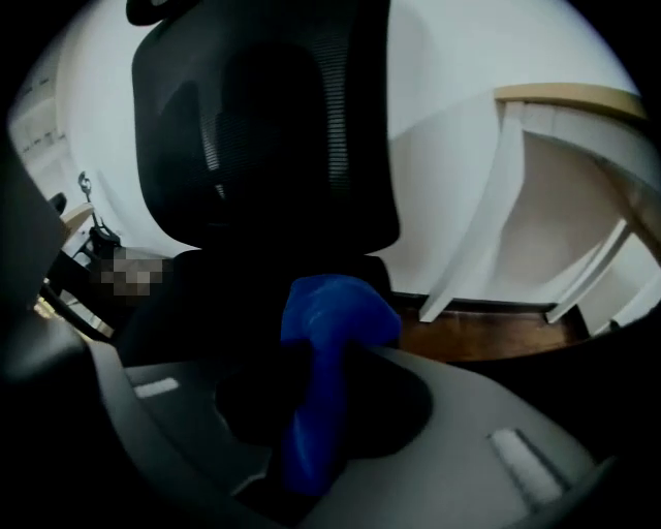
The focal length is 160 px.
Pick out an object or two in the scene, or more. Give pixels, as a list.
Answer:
- backrest (269, 124)

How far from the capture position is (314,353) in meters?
0.09
